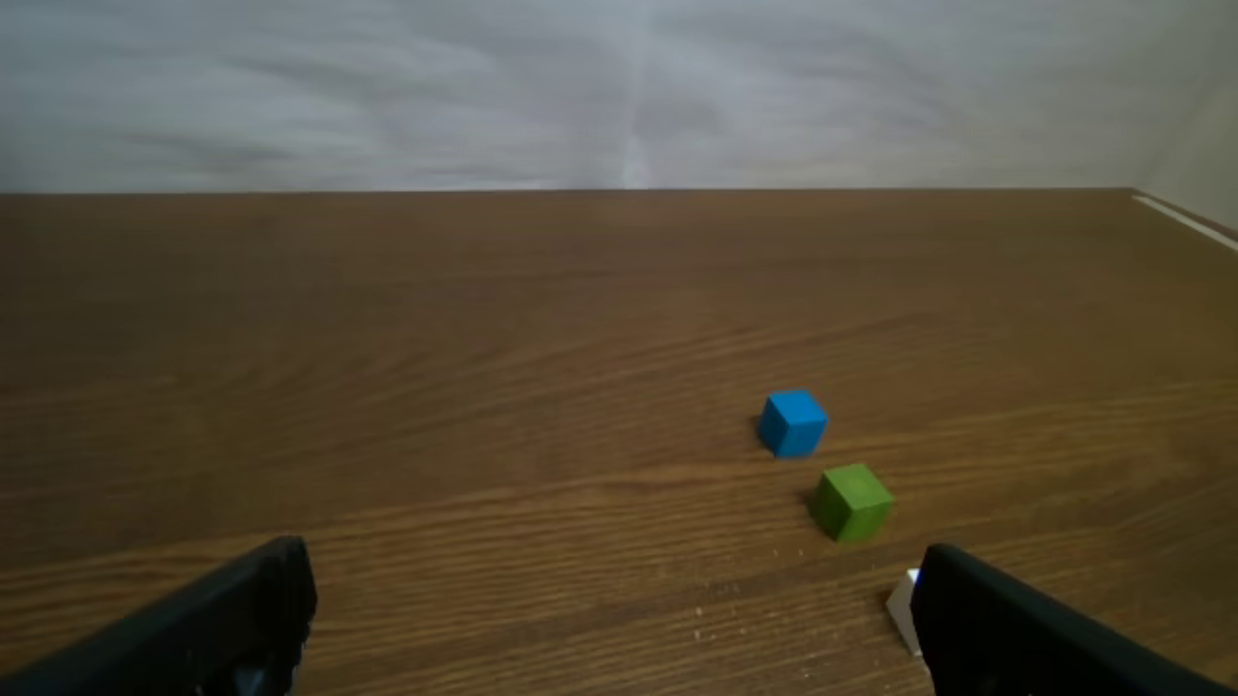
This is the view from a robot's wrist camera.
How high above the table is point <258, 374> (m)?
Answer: ~0.000 m
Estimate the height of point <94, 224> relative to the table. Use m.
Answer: ~0.000 m
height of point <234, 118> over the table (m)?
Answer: ~0.065 m
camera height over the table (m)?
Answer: ~0.252 m
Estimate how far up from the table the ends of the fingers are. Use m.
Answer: ~0.167 m
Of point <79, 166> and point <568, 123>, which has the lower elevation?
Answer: point <79, 166>
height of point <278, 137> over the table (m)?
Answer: ~0.049 m
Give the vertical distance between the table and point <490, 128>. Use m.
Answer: ~0.061 m
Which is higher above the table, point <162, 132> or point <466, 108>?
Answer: point <466, 108>
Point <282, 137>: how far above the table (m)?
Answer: ~0.049 m
